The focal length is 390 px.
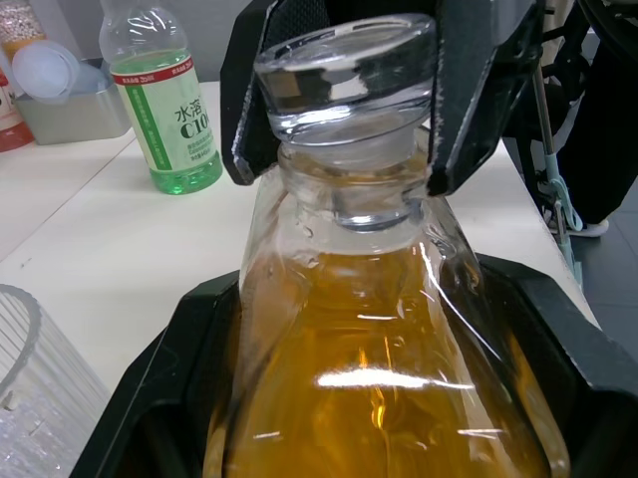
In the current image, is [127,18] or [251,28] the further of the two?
[127,18]

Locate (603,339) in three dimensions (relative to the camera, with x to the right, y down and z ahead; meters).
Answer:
(0.045, 0.016, 0.060)

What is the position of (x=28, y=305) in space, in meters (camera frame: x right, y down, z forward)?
(-0.088, 0.021, 0.118)

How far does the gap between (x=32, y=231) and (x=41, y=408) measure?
27.7cm

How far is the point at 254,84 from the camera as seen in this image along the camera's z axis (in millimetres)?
69

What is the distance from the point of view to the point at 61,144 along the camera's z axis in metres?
0.46

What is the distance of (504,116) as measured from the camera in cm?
6.6

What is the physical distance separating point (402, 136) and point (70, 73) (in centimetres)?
48.5

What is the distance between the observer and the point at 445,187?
0.190ft

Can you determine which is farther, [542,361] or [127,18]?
[127,18]

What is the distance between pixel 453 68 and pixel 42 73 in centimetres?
49.3

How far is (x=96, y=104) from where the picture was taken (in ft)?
1.45

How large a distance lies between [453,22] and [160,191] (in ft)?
1.09

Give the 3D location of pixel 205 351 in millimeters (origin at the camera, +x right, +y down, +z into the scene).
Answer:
(-18, 19, 64)

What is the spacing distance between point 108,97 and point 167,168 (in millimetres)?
193

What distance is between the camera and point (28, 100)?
427mm

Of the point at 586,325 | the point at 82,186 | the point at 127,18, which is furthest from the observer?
the point at 82,186

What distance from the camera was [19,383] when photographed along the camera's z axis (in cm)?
10.1

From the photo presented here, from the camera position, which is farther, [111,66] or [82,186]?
[82,186]

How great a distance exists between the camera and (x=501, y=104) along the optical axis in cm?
6.5

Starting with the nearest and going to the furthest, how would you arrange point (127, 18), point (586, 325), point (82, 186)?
point (586, 325) → point (127, 18) → point (82, 186)

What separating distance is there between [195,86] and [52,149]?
24.6 centimetres

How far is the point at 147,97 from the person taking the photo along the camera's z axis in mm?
298
